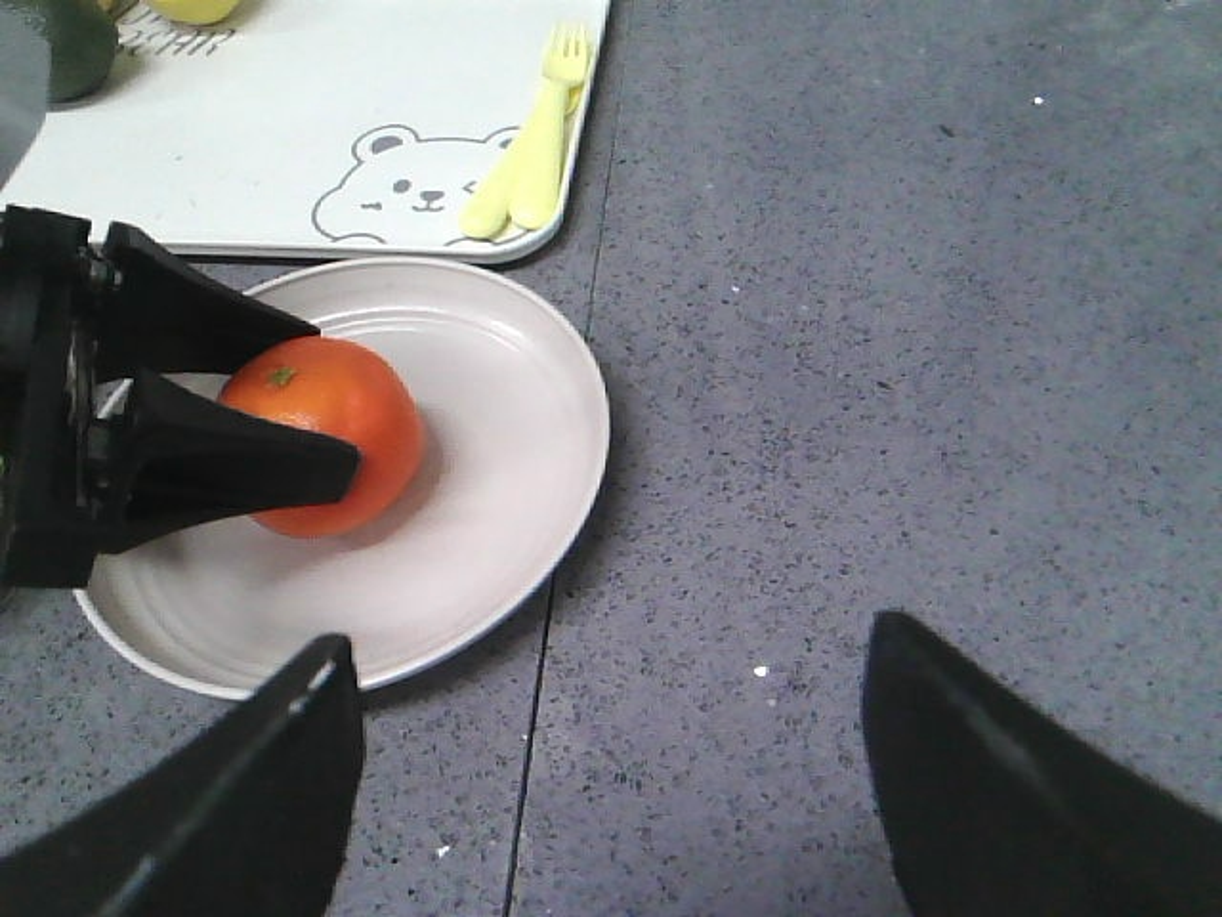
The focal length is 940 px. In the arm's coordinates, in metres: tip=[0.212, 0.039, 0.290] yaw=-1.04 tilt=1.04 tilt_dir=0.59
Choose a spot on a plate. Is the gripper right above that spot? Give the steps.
Plate: at (210, 602)
Spot straight below the gripper: below the picture
Gap right in the picture ≈ -0.168 m
Gap up in the picture ≈ 0.119 m
Picture right, in the arm's axes = (cos(yaw), sin(yaw)) = (cos(-1.04), sin(-1.04)) = (0.506, -0.862)
Picture up, in the arm's axes = (-sin(yaw), cos(yaw)) = (0.862, 0.506)
Move = gap right · picture right + gap up · picture up = -0.168 · (0.506, -0.862) + 0.119 · (0.862, 0.506) = (0.018, 0.205) m
Target = tip + move = (0.212, 0.039) + (0.018, 0.205) = (0.230, 0.244) m
Length of the move = √(0.018² + 0.205²) = 0.206 m
Lined up (within 0.02 m)? 0.206 ≥ 0.02, so no
